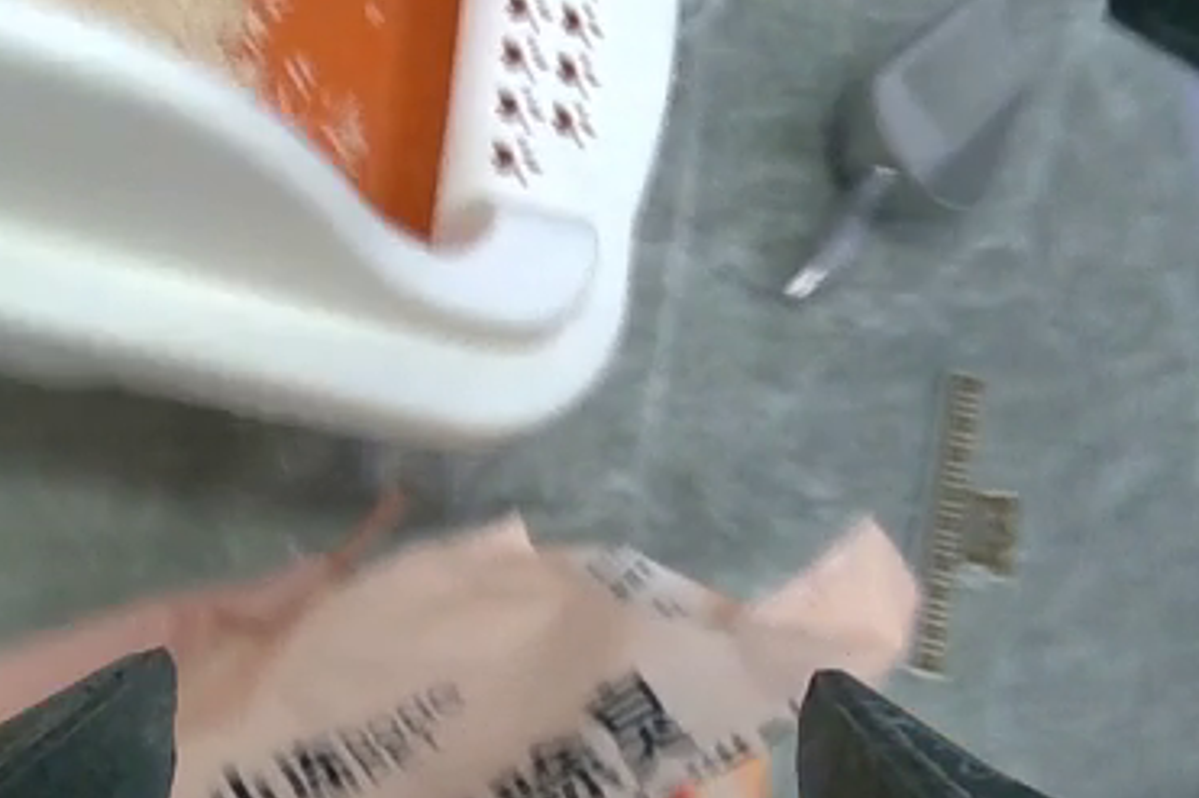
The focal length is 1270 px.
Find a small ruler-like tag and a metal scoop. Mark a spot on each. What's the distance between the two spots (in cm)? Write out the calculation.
Small ruler-like tag: pixel (974, 528), depth ≈ 58.3 cm
Metal scoop: pixel (916, 137), depth ≈ 54.9 cm
Gap in the image plane ≈ 17.4 cm
Depth gap = 58.3 − 54.9 = 3.4 cm
Straight-line distance = √(gap in the image plane² + depth gap²) = √(17.4² + 3.4²) = 17.7 cm
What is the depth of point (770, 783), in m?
0.50
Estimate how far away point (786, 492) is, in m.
0.53
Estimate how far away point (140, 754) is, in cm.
13.6
